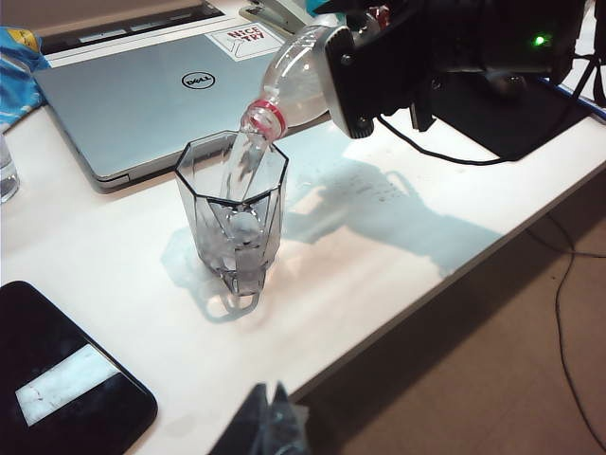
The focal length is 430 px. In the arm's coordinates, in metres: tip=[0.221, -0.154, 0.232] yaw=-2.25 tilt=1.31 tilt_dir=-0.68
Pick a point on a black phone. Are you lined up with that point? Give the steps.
Black phone: at (70, 400)
Going straight down, the gripper lands: below the picture
Gap right in the picture ≈ -0.142 m
Gap up in the picture ≈ 0.080 m
Picture right, in the arm's axes = (cos(yaw), sin(yaw)) = (cos(-2.25), sin(-2.25)) = (-0.628, -0.778)
Picture up, in the arm's axes = (-sin(yaw), cos(yaw)) = (0.778, -0.628)
Move = gap right · picture right + gap up · picture up = -0.142 · (-0.628, -0.778) + 0.080 · (0.778, -0.628) = (0.151, 0.060) m
Target = tip + move = (0.221, -0.154) + (0.151, 0.060) = (0.372, -0.094) m
Distance to move = √(0.151² + 0.060²) = 0.162 m
Lined up (within 0.02 m)? 0.162 ≥ 0.02, so no
